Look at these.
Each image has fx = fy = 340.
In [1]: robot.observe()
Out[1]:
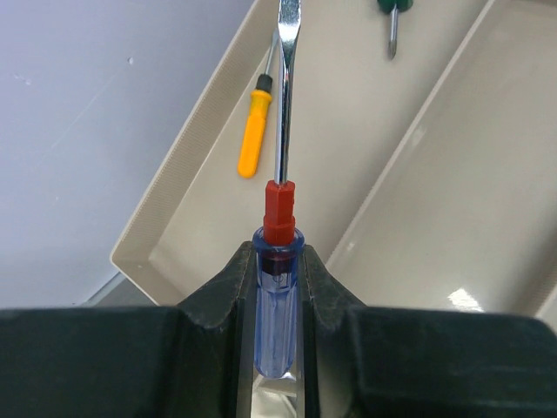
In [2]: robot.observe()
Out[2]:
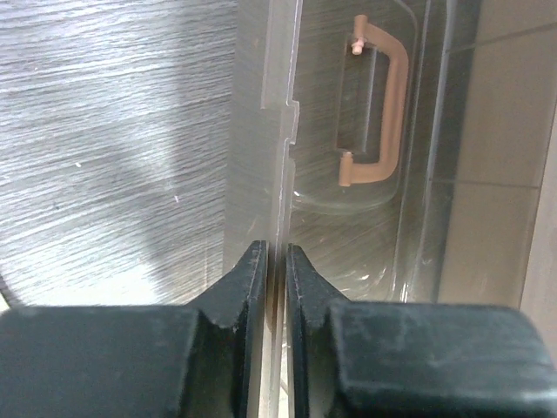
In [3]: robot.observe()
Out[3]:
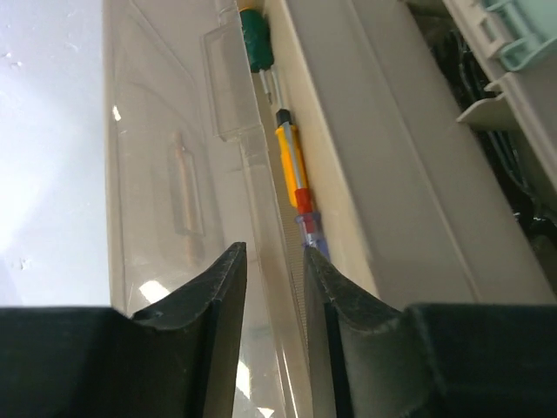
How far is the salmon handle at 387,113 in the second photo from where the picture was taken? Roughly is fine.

Maybe 277 millimeters.

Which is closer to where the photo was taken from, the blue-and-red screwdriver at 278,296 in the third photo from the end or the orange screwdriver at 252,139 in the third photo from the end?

That would be the blue-and-red screwdriver.

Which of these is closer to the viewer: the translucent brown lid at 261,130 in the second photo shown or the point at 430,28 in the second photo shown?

Should be the translucent brown lid at 261,130 in the second photo shown.

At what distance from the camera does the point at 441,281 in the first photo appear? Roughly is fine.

286 millimeters or so.

